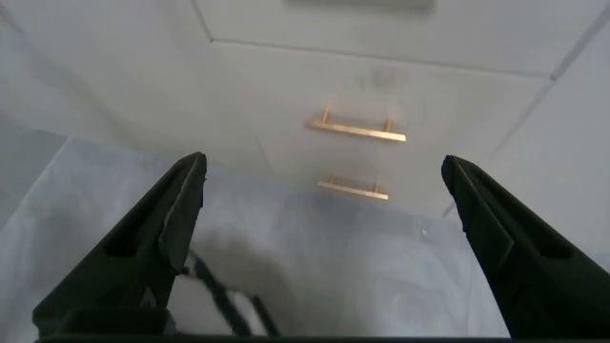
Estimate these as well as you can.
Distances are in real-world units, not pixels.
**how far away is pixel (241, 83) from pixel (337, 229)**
46.4 centimeters.

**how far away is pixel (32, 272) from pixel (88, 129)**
45.1 centimeters.

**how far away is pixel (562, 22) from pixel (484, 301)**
61.1 centimeters.

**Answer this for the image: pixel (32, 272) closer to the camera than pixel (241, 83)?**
No.

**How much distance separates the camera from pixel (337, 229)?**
82.7 centimeters.

